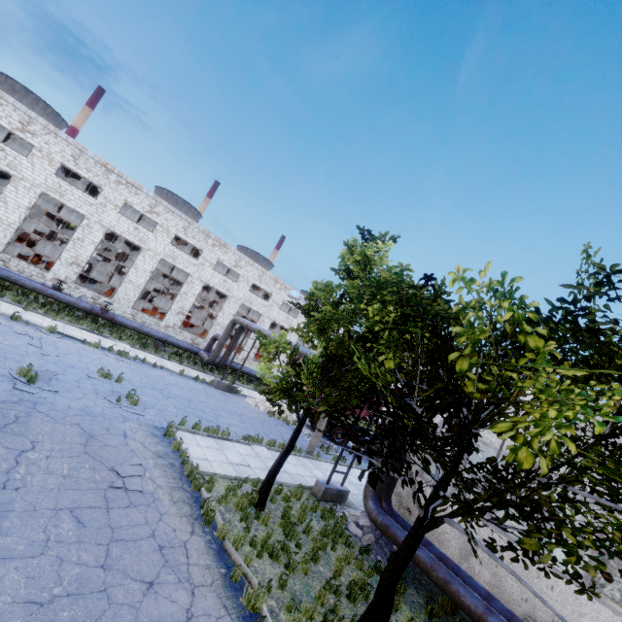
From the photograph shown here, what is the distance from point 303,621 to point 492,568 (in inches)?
280

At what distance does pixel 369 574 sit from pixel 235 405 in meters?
13.3

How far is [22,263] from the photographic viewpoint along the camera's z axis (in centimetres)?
2266

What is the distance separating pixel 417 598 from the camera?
951cm

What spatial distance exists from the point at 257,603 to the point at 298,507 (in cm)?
533

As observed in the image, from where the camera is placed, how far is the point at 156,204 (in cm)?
2703

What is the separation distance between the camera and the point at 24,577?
483 cm

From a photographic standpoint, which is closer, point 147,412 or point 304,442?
point 147,412

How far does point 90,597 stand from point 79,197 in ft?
88.9

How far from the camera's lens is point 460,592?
866 cm

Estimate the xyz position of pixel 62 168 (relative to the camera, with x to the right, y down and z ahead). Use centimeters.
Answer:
(-2465, -1413, 3088)

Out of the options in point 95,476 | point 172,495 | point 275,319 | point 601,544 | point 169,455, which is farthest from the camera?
point 275,319

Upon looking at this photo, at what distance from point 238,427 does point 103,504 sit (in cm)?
990

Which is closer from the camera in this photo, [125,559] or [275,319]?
[125,559]

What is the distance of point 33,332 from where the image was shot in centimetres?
1523

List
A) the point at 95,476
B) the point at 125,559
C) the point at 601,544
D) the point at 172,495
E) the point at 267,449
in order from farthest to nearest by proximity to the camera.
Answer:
the point at 267,449
the point at 172,495
the point at 95,476
the point at 125,559
the point at 601,544

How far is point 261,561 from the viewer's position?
25.4 feet

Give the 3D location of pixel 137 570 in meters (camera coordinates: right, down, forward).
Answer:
(-3.27, 4.90, 5.87)

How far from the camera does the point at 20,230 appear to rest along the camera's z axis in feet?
116

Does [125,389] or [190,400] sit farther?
[190,400]

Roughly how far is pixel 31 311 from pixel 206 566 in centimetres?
1918

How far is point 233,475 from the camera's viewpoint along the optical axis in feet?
35.9

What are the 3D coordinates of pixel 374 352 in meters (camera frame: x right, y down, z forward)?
(1.45, 0.94, 7.08)
